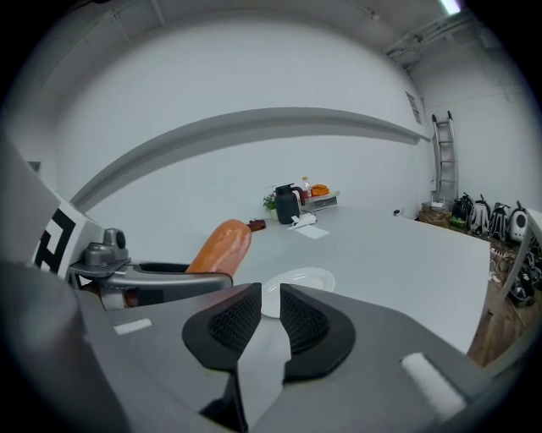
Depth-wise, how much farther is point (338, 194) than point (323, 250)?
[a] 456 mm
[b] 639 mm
a
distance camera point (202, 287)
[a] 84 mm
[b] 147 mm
a
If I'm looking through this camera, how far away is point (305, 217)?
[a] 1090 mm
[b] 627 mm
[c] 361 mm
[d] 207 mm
b
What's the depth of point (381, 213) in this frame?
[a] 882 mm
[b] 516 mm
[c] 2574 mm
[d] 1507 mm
b
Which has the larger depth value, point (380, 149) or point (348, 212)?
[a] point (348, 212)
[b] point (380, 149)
b
